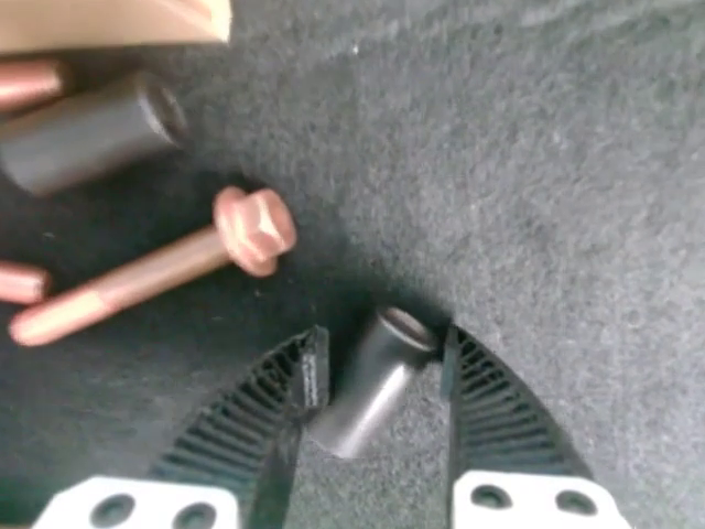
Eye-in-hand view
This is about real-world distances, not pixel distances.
Q1. What's the distance between point (488, 268) and point (404, 280)?
A1. ~0.8 inches

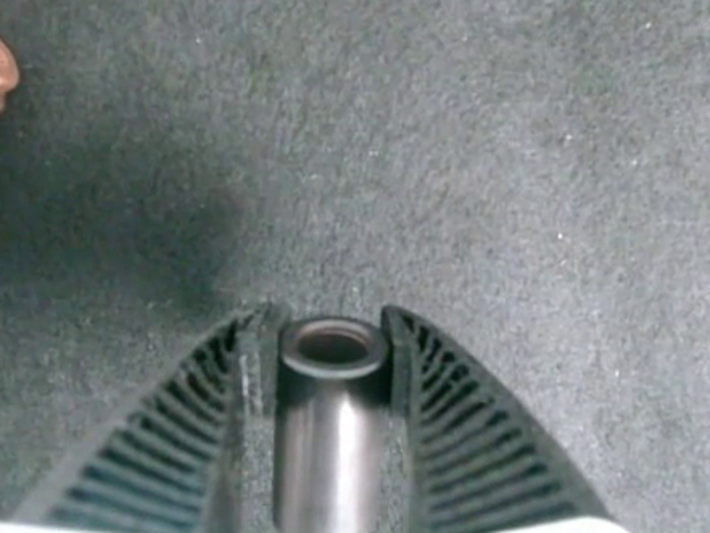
Q2. What's the distance between the sleeve at (329, 442) and point (622, 456)?
A2. ~3.8 inches

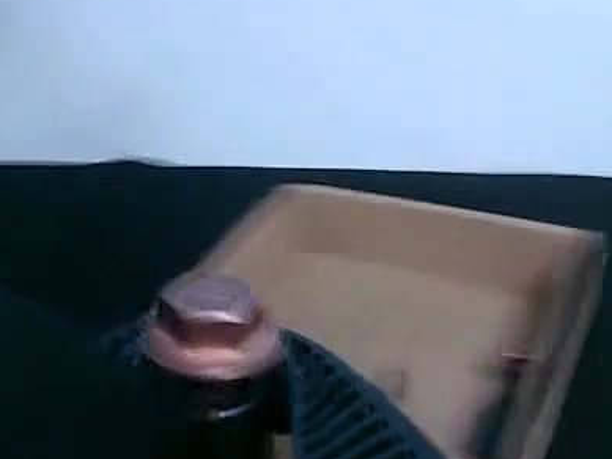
Q3. What's the distance between point (134, 351) and point (556, 305)?
A3. ~10.7 inches

